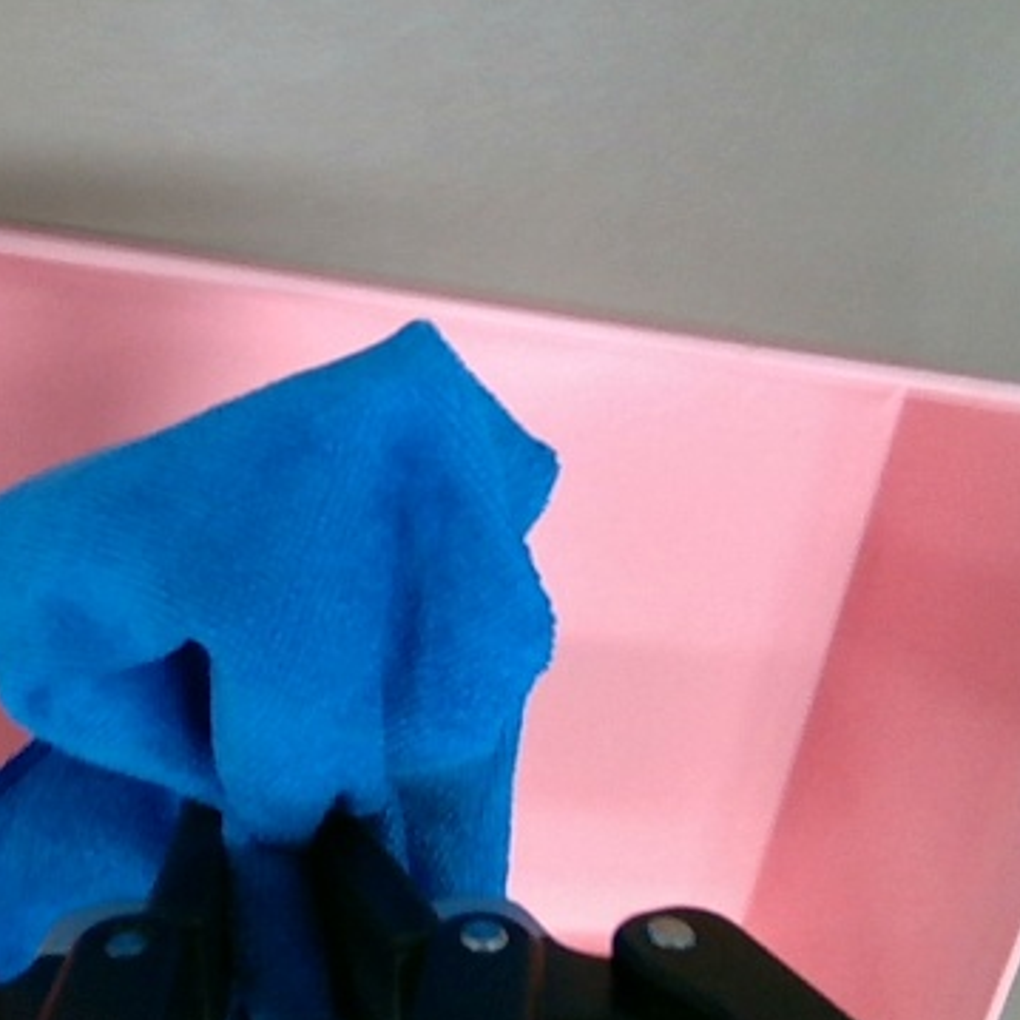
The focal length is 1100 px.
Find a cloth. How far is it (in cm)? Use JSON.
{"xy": [268, 609], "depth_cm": 14.1}
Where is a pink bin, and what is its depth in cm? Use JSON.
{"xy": [853, 589], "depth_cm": 35.4}
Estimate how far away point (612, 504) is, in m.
0.34
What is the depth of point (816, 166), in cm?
31.5
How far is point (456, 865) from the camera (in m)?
0.15
